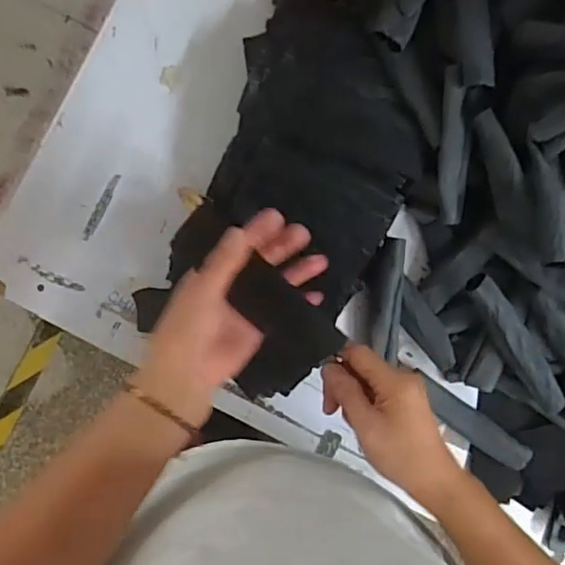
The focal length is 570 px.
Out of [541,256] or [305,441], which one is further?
[305,441]

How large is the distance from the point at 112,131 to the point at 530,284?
1.547 feet

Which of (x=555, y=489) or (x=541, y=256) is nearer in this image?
(x=541, y=256)

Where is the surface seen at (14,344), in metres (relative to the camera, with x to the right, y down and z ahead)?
(-0.656, 0.154, 1.355)

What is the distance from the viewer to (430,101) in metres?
0.583

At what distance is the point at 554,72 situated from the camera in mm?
558

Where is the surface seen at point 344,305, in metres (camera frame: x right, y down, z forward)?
(0.069, 0.027, 0.646)

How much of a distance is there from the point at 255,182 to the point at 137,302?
17.8 cm

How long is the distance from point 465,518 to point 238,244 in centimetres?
25.2

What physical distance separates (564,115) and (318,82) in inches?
8.92

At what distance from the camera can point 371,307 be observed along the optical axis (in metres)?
0.633

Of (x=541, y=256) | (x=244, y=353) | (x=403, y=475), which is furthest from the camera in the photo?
(x=541, y=256)

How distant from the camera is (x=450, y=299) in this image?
65.4 cm

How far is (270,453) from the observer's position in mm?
483

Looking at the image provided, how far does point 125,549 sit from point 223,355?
0.160 m

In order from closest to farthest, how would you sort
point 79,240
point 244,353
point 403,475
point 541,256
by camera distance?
point 403,475
point 244,353
point 541,256
point 79,240

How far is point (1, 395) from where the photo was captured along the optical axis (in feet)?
4.413

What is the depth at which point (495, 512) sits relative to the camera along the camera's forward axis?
400mm

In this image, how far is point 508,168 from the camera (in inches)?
22.18

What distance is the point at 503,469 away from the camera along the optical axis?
0.643 m

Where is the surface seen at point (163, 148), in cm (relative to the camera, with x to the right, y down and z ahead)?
(-13.3, -14.7, 63.7)

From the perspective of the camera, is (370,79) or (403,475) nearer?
(403,475)

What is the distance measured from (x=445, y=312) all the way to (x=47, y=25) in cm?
128.8
